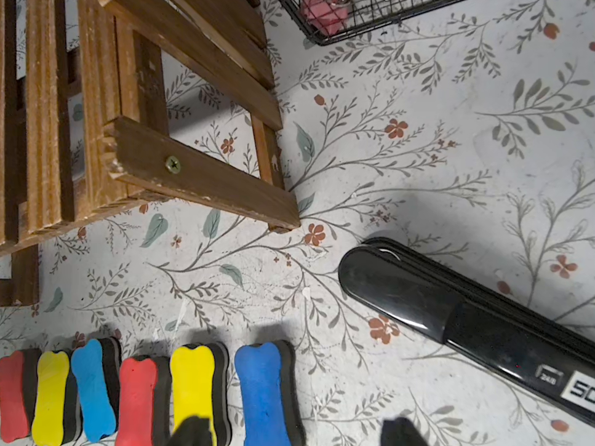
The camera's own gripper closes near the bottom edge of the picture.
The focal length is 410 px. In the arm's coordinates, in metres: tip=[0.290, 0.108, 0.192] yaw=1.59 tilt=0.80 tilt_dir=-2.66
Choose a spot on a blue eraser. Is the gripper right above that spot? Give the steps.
Blue eraser: at (274, 442)
Spot straight below the gripper: (422, 357)
Offset right in the image ≈ -0.092 m
Offset up in the image ≈ -0.051 m
Image right, in the arm's axes = (cos(yaw), sin(yaw)) = (cos(1.59), sin(1.59)) = (-0.019, 1.000)
Image up, in the arm's axes = (-sin(yaw), cos(yaw)) = (-1.000, -0.019)
Move = offset right × image right + offset up × image up = -0.092 × (-0.019, 1.000) + (-0.051) × (-1.000, -0.019) = (0.053, -0.091) m
New position = tip + move = (0.290, 0.108) + (0.053, -0.091) = (0.343, 0.017) m
Distance to move = √(0.053² + (-0.091)²) = 0.105 m
Lined up (within 0.02 m)? 0.105 ≥ 0.02, so no
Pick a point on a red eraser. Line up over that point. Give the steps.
Red eraser: at (143, 418)
Spot straight below the gripper: (422, 357)
Offset right in the image ≈ -0.203 m
Offset up in the image ≈ -0.049 m
Image right, in the arm's axes = (cos(yaw), sin(yaw)) = (cos(1.59), sin(1.59)) = (-0.019, 1.000)
Image up, in the arm's axes = (-sin(yaw), cos(yaw)) = (-1.000, -0.019)
Move = offset right × image right + offset up × image up = -0.203 × (-0.019, 1.000) + (-0.049) × (-1.000, -0.019) = (0.053, -0.202) m
New position = tip + move = (0.290, 0.108) + (0.053, -0.202) = (0.343, -0.094) m
Distance to move = √(0.053² + (-0.202)²) = 0.209 m
Lined up to begin with (within 0.02 m)? 0.209 ≥ 0.02, so no
